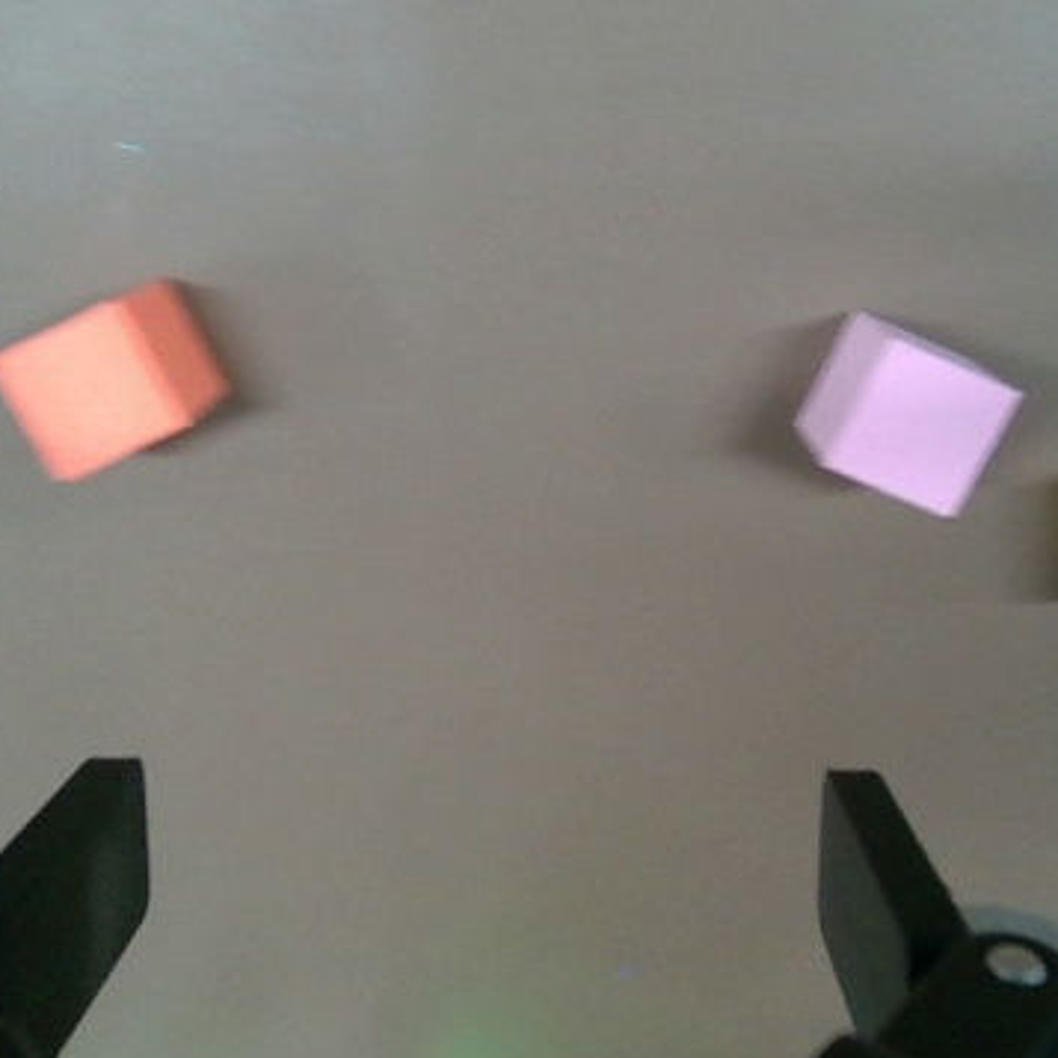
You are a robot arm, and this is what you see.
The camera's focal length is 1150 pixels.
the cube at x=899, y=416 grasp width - 8.2 cm
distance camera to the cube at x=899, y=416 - 47.4 cm
